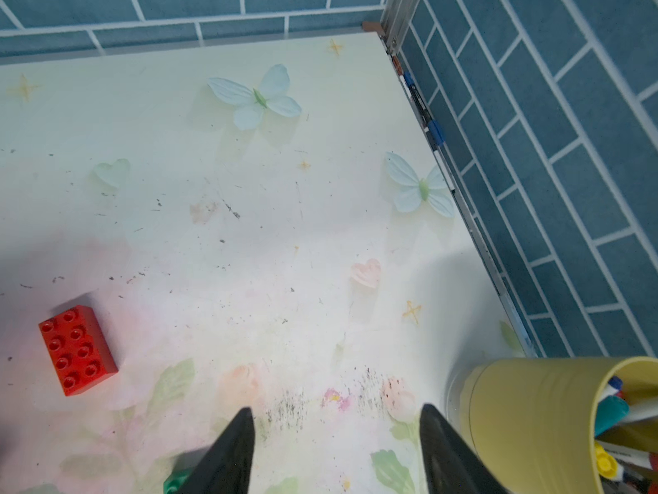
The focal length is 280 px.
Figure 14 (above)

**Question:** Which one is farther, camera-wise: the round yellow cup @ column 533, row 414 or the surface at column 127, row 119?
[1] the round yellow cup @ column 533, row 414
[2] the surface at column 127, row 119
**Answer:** 2

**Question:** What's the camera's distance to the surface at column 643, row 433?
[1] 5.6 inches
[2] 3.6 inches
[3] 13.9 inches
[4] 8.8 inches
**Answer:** 4

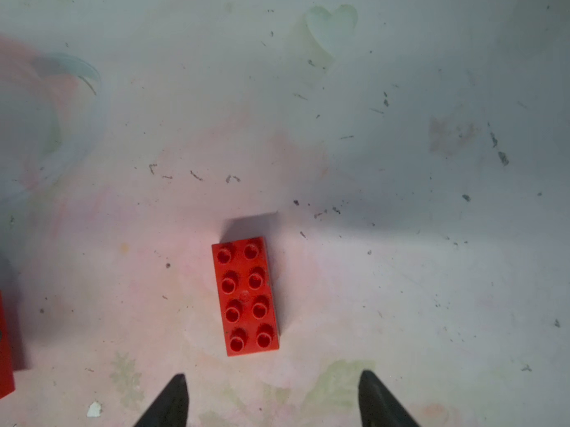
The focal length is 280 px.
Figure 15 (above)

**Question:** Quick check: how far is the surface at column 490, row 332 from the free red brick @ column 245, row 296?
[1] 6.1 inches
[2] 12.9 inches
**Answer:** 1

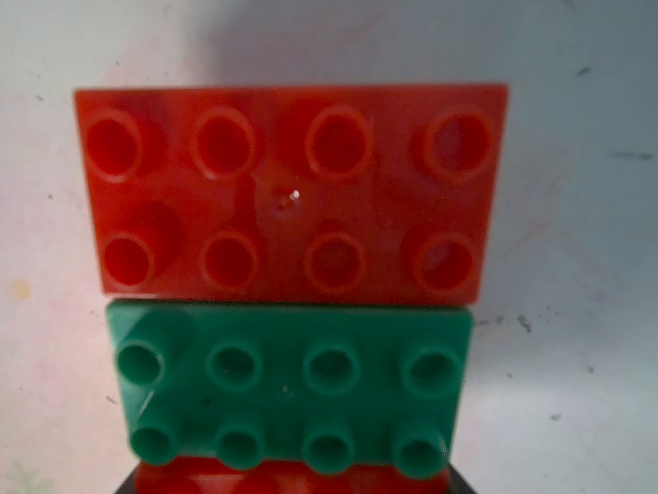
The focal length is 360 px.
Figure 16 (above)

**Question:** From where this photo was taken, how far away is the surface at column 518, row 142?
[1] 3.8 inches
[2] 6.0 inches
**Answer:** 1

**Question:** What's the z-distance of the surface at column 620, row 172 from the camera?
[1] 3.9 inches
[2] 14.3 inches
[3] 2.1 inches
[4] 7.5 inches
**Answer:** 1

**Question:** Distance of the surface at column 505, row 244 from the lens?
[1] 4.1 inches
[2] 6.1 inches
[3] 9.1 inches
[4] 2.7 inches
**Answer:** 1

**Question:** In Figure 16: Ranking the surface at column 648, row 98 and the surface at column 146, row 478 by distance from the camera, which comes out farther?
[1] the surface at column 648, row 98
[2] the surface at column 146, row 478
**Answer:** 1

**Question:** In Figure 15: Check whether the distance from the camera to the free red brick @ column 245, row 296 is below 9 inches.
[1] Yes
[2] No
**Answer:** 1

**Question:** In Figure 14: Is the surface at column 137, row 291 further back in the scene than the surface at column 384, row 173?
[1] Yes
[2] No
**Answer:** 2

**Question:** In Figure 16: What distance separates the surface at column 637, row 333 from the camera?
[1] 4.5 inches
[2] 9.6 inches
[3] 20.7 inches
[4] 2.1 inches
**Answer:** 1

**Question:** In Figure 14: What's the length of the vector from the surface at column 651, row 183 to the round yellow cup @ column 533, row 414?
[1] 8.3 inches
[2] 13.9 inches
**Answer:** 1

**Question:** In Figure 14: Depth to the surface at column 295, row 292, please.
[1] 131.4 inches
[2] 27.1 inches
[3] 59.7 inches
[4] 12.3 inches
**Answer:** 4

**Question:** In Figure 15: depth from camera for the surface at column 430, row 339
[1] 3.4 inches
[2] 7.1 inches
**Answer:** 2

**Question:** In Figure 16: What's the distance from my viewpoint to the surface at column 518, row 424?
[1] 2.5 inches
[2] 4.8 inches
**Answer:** 2

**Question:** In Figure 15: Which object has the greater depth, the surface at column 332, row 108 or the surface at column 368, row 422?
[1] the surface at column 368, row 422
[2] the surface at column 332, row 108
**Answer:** 2

